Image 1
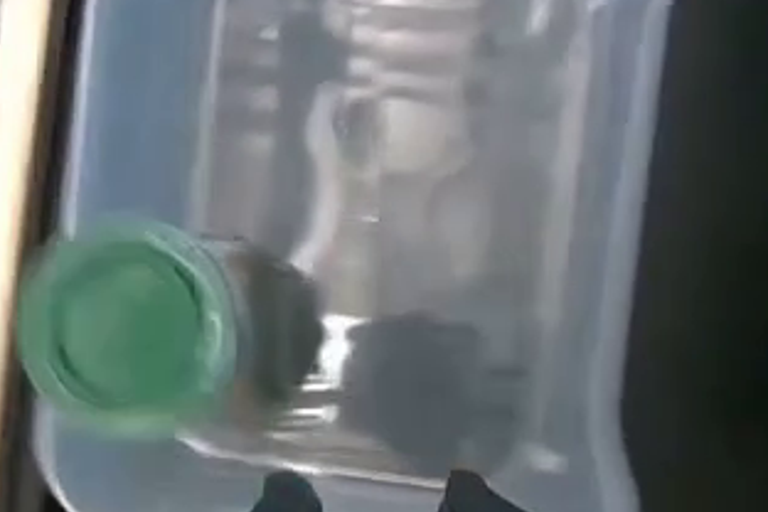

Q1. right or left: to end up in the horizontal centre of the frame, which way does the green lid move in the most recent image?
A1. right

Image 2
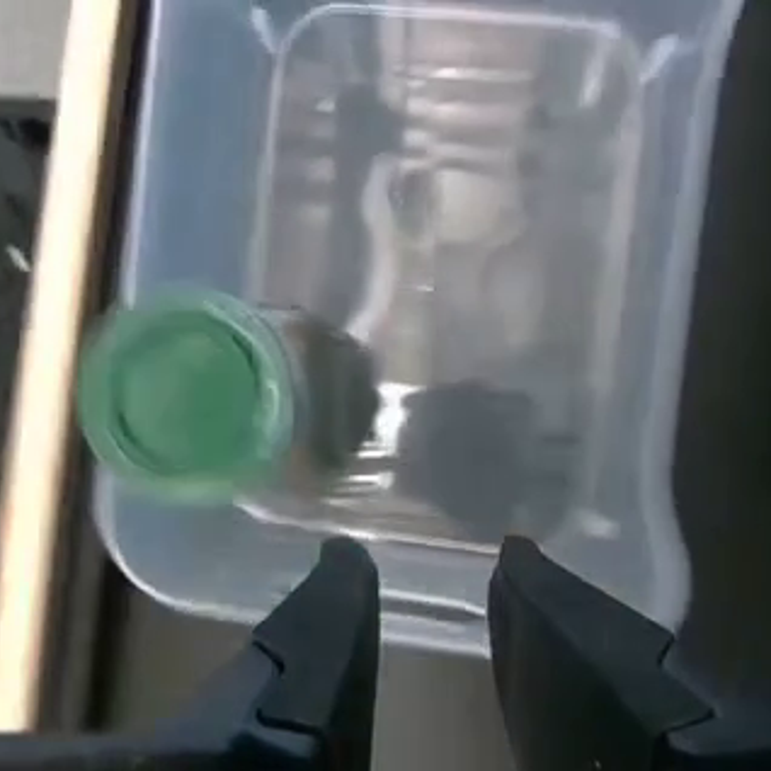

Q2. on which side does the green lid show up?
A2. left

